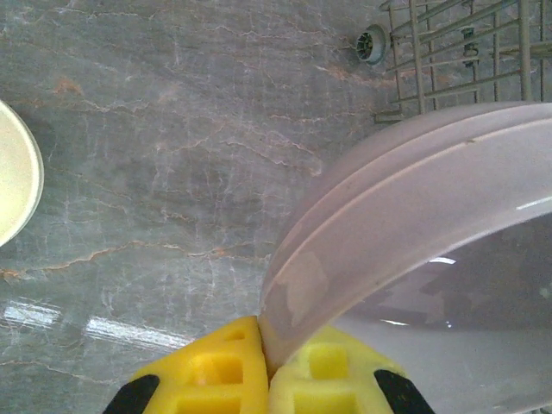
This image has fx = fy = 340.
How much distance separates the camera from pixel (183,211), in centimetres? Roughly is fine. 30
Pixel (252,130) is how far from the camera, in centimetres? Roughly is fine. 31
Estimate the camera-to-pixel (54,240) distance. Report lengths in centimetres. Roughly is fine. 26
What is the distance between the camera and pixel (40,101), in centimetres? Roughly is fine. 25
